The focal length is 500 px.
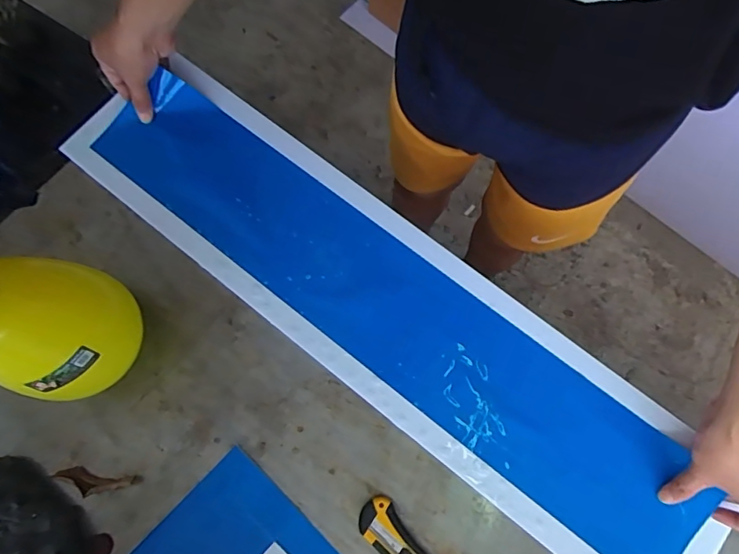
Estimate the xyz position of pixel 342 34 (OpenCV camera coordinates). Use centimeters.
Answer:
(-8.1, -75.4, 160.2)

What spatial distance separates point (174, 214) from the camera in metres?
0.64

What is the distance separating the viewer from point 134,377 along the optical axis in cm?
58.0

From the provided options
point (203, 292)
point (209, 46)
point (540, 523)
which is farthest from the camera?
point (209, 46)

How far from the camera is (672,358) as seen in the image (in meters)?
1.25

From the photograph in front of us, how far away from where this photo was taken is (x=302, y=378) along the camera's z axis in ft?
1.89

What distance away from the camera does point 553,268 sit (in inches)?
53.37

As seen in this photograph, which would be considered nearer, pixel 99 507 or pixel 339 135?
pixel 99 507

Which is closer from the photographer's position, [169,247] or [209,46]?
[169,247]

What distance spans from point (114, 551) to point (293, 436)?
214 millimetres

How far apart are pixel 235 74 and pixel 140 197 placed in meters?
1.08

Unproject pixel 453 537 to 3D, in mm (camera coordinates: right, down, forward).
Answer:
(90, 277, 517)

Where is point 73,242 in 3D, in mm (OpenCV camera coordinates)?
(-360, -41, 633)

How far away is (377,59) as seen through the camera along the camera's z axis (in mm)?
1581

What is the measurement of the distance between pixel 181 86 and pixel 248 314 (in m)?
0.31

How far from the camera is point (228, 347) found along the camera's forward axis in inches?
23.12

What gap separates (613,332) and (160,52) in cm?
118.8

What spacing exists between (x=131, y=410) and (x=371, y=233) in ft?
1.12

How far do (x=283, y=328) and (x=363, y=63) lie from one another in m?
1.23

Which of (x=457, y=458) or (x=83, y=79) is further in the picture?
(x=83, y=79)

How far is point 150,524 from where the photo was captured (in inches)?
21.06

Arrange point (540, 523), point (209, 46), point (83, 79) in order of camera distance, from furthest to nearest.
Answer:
point (209, 46) → point (83, 79) → point (540, 523)

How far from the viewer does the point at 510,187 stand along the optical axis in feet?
2.29
